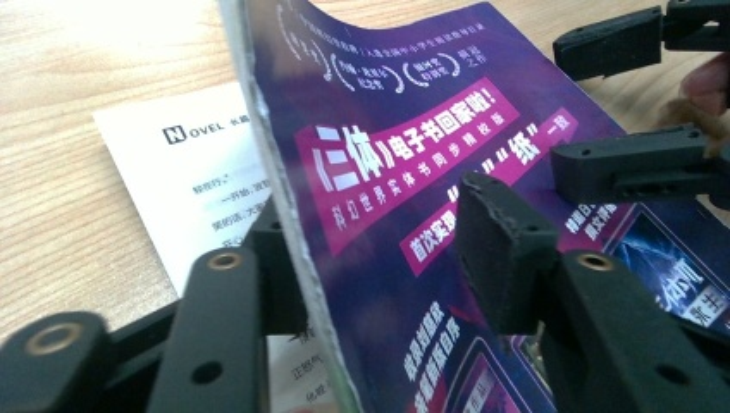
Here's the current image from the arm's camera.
[INFO] farther object (the spot at pixel [119, 145] | the spot at pixel [692, 329]): The spot at pixel [119, 145]
[INFO] the spot at pixel [64, 109]/the spot at pixel [309, 396] closer to camera: The spot at pixel [309, 396]
[INFO] nearer item, the spot at pixel [71, 136] vs the spot at pixel [24, 286]: The spot at pixel [24, 286]
